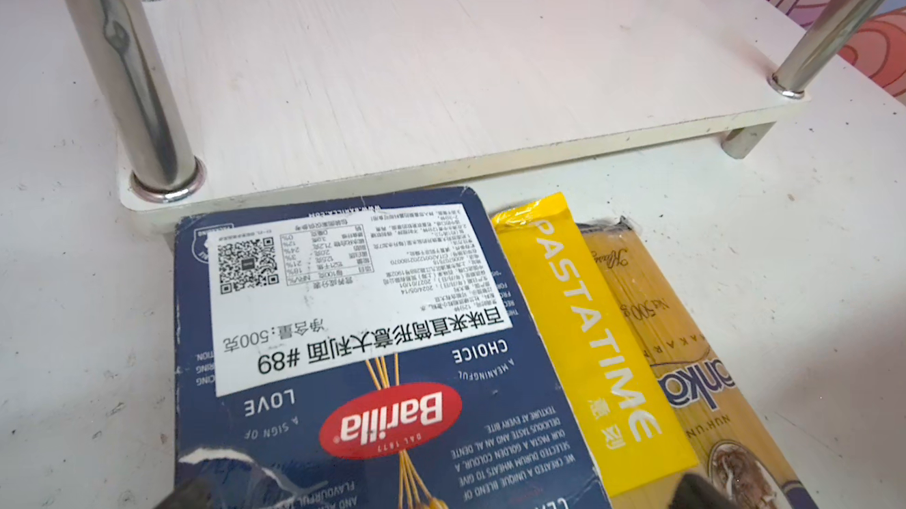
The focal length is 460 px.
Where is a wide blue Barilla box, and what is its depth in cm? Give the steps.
Location: (418, 447)
Edges: (176, 429), (580, 426)
Size in pixels = sqrt((580 - 176)**2 + (429 - 426)**2) = 404 px
Actual size ~ 14.1 cm
Depth = focal length * actual size / size in pixels = 460 * 14.1 / 404 = 16.1 cm
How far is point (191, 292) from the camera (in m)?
0.17
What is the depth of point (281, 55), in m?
0.28
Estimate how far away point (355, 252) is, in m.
0.20
